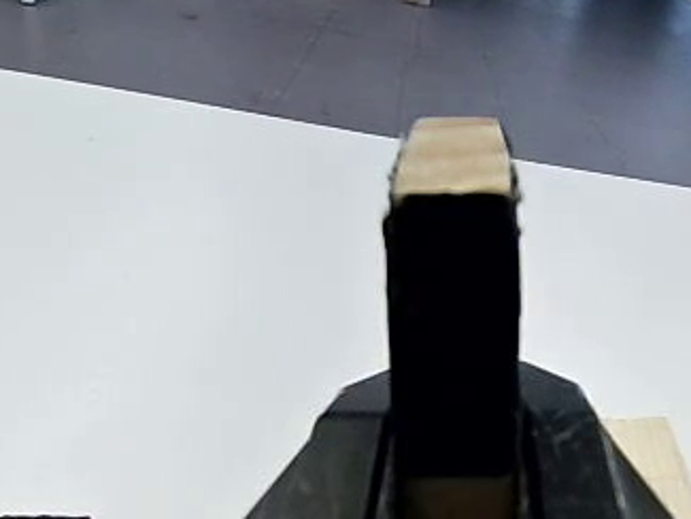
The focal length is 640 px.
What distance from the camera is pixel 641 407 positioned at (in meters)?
0.259

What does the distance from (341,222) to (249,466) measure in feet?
0.611

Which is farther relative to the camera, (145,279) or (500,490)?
(145,279)

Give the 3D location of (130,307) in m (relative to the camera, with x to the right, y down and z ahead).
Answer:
(-0.090, 0.022, 0.300)

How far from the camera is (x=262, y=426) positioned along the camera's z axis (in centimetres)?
24.3

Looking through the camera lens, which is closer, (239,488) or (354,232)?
(239,488)

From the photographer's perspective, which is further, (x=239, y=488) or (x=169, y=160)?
(x=169, y=160)

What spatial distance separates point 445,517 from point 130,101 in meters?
0.478

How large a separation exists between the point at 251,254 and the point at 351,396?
27.0cm

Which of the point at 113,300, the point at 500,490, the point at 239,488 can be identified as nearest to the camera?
the point at 500,490

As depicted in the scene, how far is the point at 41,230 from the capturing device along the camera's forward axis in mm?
348

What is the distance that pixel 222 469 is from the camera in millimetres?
225

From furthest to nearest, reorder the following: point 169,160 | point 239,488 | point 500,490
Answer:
point 169,160 > point 239,488 > point 500,490

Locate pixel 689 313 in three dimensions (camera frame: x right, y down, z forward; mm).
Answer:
(190, 28, 329)

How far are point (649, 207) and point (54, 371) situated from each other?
38.3 centimetres

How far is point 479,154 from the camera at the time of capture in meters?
0.068

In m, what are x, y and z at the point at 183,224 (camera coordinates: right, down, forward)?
(-0.082, -0.016, 0.366)

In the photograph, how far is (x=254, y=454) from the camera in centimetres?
23.1

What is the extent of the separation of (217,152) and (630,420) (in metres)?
0.318

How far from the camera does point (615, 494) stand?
6.0cm

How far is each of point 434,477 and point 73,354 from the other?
234mm

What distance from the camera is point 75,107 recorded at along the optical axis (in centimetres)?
48.0

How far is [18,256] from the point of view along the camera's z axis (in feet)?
1.077
